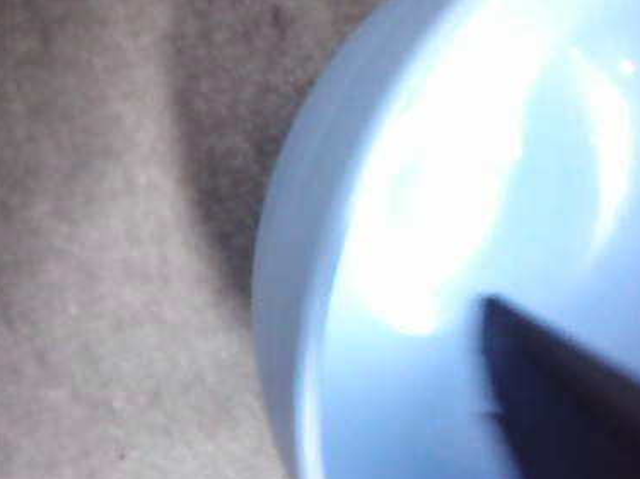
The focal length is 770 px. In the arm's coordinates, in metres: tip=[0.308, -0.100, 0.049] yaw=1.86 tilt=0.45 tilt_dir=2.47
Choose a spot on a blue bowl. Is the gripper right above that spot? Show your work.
Blue bowl: pixel (528, 132)
Spot straight below the gripper: (227, 319)
Gap right in the image ≈ 0.073 m
Gap up in the image ≈ 0.025 m
Image right, in the arm's axes = (cos(yaw), sin(yaw)) = (cos(1.86), sin(1.86)) = (-0.285, 0.958)
Image up, in the arm's axes = (-sin(yaw), cos(yaw)) = (-0.958, -0.285)
Move = gap right · image right + gap up · image up = 0.073 · (-0.285, 0.958) + 0.025 · (-0.958, -0.285) = (-0.045, 0.063) m
Target = tip + move = (0.308, -0.100) + (-0.045, 0.063) = (0.263, -0.037) m
Length of the move = √((-0.045)² + 0.063²) = 0.077 m
Lined up (within 0.02 m)? 0.077 ≥ 0.02, so no
